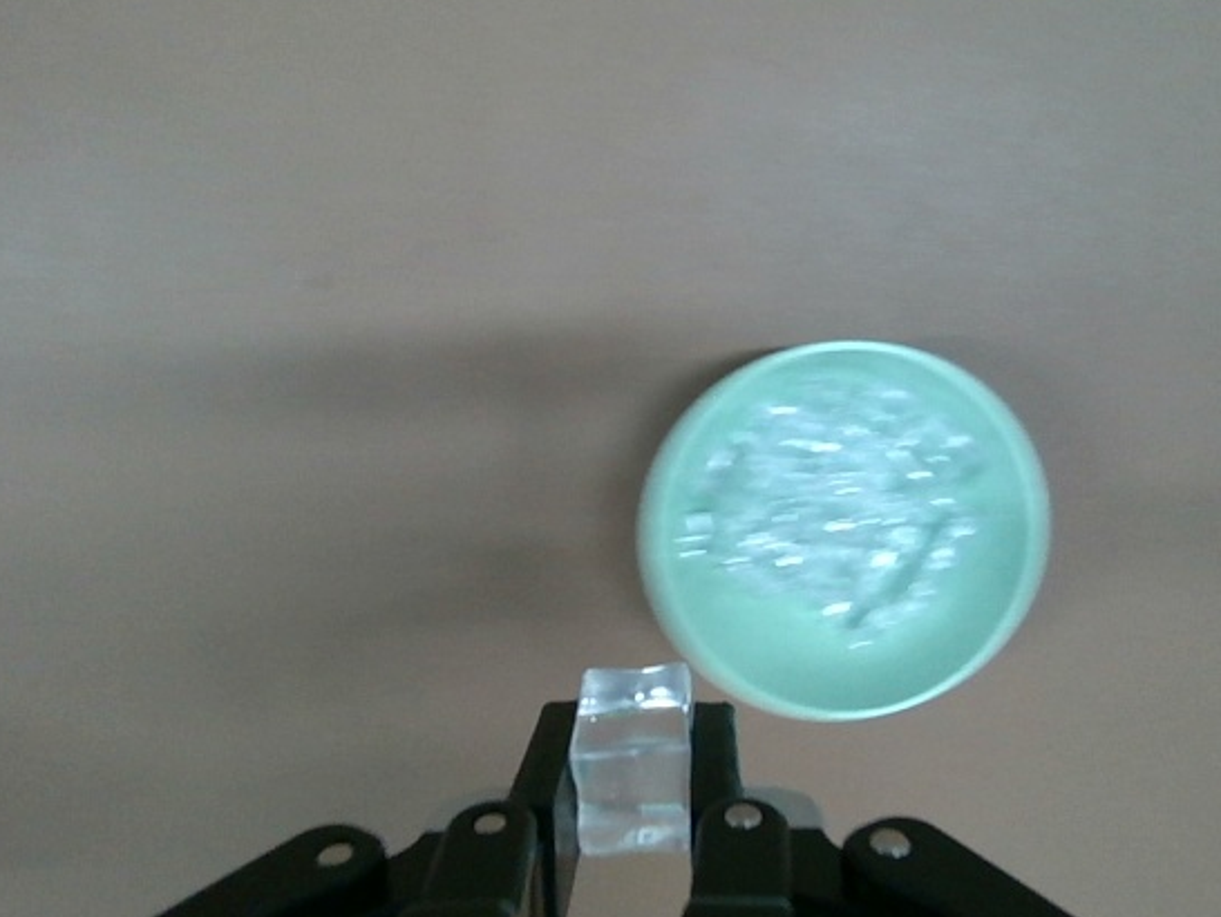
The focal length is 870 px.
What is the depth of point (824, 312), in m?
0.331
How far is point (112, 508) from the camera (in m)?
0.350
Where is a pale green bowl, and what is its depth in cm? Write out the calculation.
Location: (761, 645)
Edges: (640, 531), (1047, 531)
Size in pixels = 1047 − 640 = 407 px
Physical size ≈ 13.9 cm
Distance = focal length × physical size ÷ size in pixels = 870 × 13.9 ÷ 407 = 29.7 cm
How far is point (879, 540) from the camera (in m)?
0.322
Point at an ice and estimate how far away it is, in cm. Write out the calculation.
Location: (631, 721)
Edges: (630, 669), (630, 851)
Size in pixels = 851 − 669 = 182 px
Physical size ≈ 3.2 cm
Distance = focal length × physical size ÷ size in pixels = 870 × 3.2 ÷ 182 = 15.3 cm
